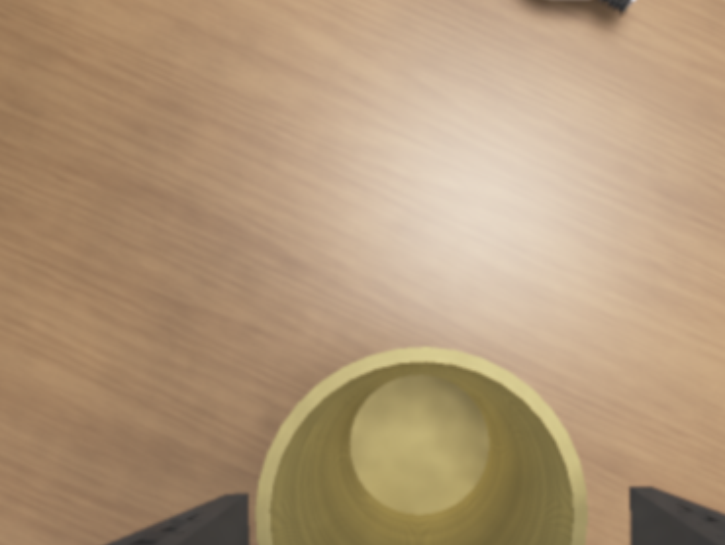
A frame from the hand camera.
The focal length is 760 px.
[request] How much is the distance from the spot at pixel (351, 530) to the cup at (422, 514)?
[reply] 3.6 cm
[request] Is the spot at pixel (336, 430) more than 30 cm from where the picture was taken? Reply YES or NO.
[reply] NO
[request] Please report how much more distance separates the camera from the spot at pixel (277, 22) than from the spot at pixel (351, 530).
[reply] 4.1 cm
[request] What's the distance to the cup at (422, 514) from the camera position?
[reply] 23.7 cm
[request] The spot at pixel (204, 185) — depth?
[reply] 25.0 cm
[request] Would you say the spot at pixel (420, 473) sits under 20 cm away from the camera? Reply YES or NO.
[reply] NO
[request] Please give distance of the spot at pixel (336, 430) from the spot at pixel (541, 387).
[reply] 7.0 cm
